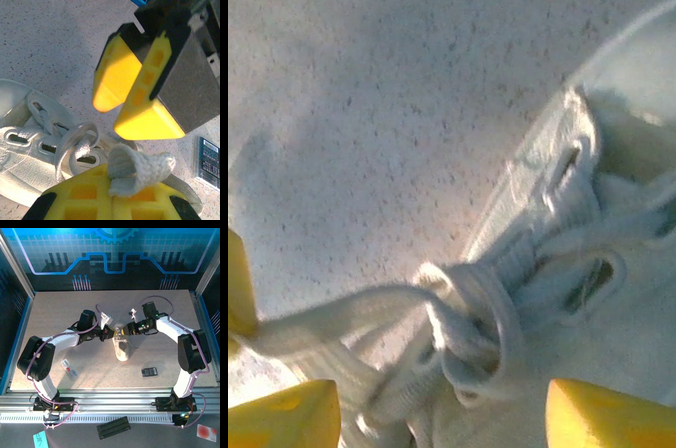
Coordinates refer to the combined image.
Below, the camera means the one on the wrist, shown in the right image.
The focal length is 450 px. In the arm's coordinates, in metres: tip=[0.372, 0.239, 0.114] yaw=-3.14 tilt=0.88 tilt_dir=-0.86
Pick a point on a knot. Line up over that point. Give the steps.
Knot: pixel (472, 323)
Spot straight below the gripper: (504, 386)
Offset right in the image ~ -0.008 m
Offset up in the image ~ 0.015 m
Image right, in the arm's axes = (cos(yaw), sin(yaw)) = (cos(-3.14), sin(-3.14)) = (-1.000, -0.002)
Image up, in the arm's axes = (-sin(yaw), cos(yaw)) = (0.002, -1.000)
Move = offset right * image right + offset up * image up = -0.008 * (-1.000, -0.002) + 0.015 * (0.002, -1.000) = (0.008, -0.015) m
New position = tip + move = (0.372, 0.239) + (0.008, -0.015) = (0.380, 0.224) m
Distance to move = sqrt(0.008**2 + (-0.015)**2) = 0.017 m
Lined up to begin with (within 0.02 m)? 0.017 < 0.02, so yes
